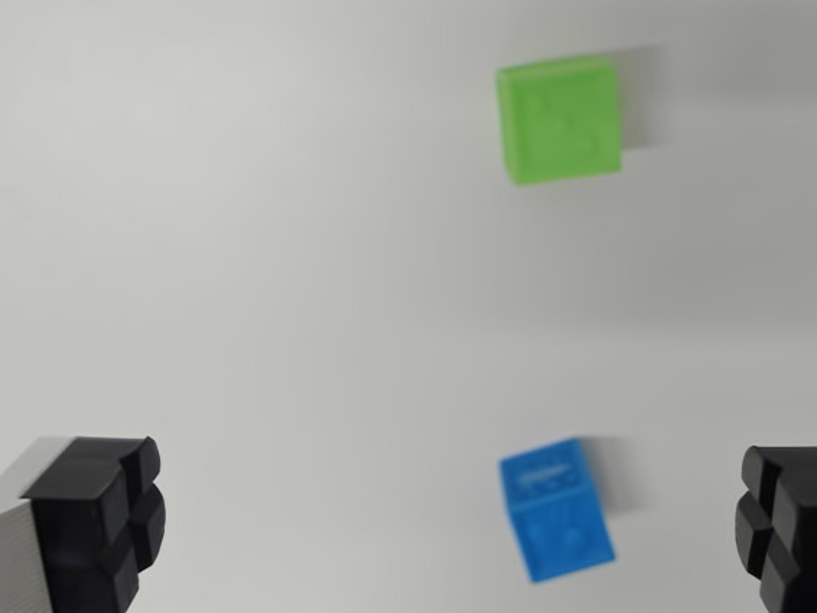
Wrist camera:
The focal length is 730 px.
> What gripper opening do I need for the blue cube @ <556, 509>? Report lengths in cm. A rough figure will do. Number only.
5
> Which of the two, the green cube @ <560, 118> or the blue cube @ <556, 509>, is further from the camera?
blue cube
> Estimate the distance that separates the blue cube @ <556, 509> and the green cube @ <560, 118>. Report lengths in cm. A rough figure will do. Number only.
22
